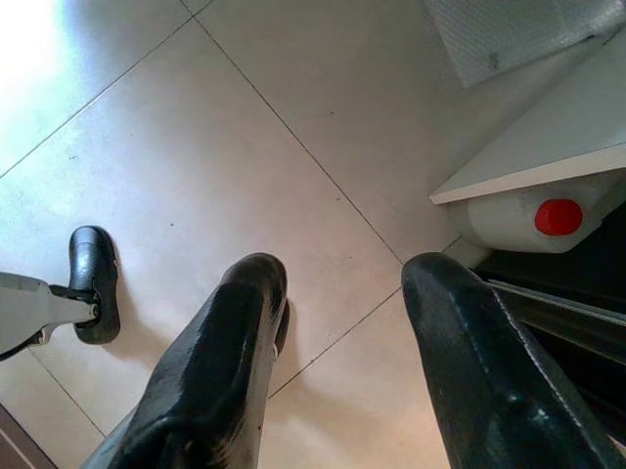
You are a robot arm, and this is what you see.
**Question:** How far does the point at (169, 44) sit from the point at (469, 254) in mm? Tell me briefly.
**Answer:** About 617mm, straight-line.

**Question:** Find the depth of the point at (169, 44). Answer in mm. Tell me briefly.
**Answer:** The camera is 652mm from the point at (169, 44).

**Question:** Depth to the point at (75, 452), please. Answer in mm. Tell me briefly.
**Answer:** Approximately 668mm.

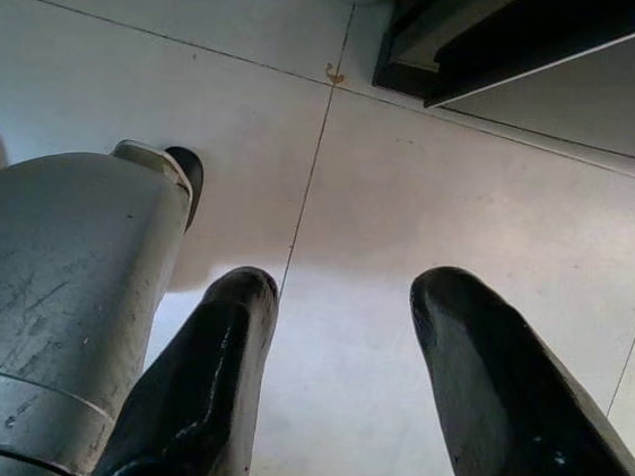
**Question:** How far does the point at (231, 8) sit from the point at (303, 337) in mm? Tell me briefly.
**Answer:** About 451mm, straight-line.

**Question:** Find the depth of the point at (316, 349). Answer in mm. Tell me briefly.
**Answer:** The camera is 665mm from the point at (316, 349).

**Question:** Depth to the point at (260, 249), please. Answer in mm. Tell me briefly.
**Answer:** Approximately 629mm.

